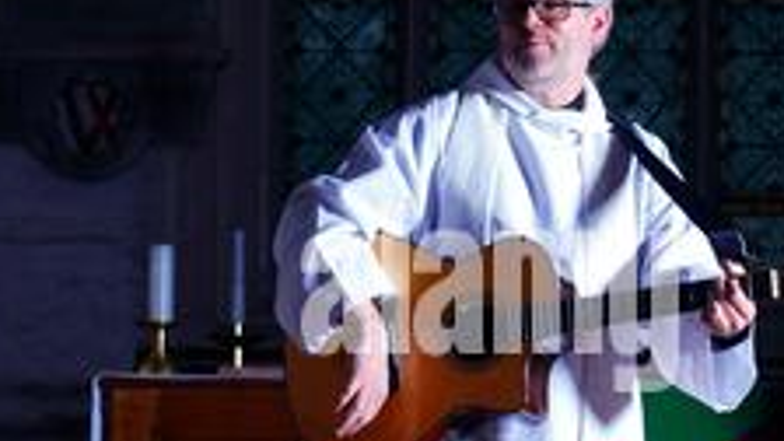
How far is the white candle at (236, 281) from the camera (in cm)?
882.4
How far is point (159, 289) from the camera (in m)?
8.344
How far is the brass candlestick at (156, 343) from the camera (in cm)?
829.7
